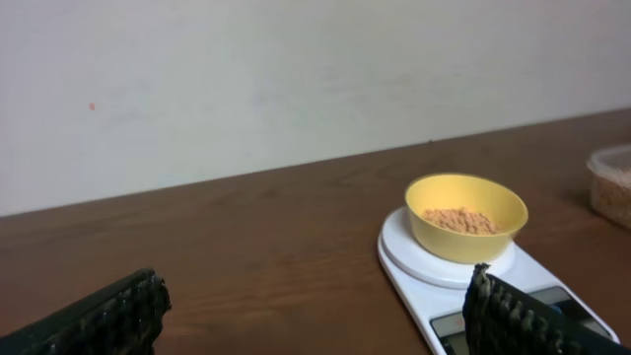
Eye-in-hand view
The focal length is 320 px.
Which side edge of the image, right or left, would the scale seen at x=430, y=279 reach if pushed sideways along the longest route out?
left
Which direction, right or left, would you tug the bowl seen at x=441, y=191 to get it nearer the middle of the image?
left
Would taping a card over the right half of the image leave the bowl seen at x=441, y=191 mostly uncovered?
no
